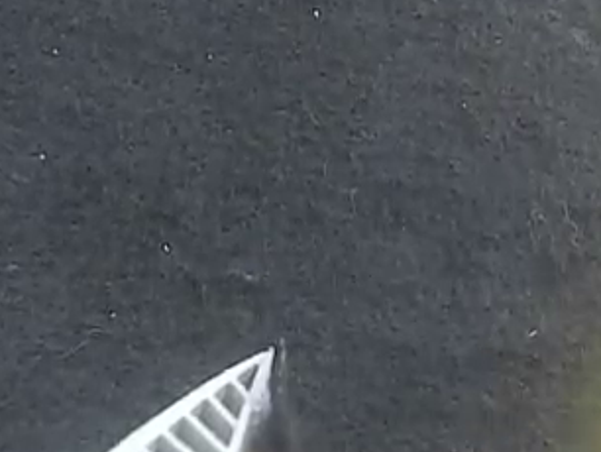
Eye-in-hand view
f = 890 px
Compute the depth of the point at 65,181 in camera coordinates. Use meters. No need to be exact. Roughly 0.20 m.
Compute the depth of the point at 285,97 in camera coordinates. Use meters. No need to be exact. Roughly 0.22 m.
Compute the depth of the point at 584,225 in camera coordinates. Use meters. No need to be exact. Roughly 0.22 m.
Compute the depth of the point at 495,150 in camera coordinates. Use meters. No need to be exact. Roughly 0.22 m.
